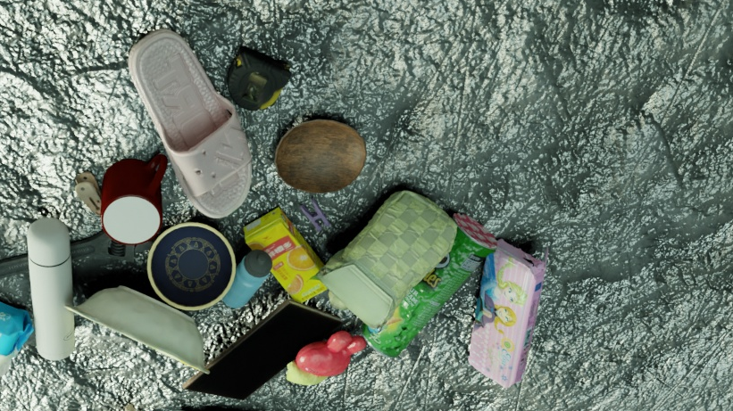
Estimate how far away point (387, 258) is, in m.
1.022
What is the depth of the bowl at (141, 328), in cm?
108.1
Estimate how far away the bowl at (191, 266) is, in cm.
106.8
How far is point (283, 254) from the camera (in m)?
1.074
